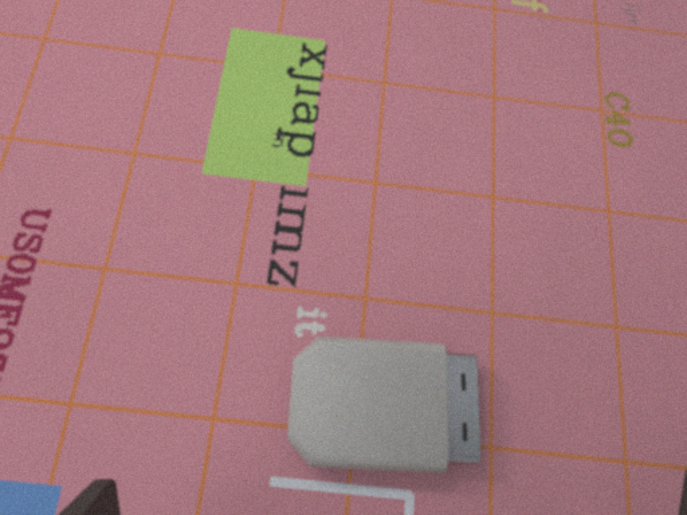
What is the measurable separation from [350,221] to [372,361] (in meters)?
0.04

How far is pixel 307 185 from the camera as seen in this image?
6.32 inches

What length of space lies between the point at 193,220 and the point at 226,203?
1.0 cm

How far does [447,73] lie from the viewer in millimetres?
177

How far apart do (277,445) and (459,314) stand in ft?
0.20

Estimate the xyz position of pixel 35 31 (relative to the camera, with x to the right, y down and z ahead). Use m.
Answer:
(-0.098, -0.072, 0.171)

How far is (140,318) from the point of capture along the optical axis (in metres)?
0.14

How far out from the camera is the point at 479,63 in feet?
0.59

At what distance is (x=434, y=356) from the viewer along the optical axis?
0.453ft

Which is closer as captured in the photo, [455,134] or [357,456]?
[357,456]

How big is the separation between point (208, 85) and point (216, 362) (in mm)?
87

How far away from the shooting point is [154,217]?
154 millimetres

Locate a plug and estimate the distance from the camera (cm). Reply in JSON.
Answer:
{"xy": [384, 405], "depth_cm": 13.3}

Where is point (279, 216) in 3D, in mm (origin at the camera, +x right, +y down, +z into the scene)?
(-19, -12, 157)

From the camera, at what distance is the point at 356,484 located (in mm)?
135

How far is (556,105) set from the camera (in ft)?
0.58

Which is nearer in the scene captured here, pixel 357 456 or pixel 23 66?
pixel 357 456
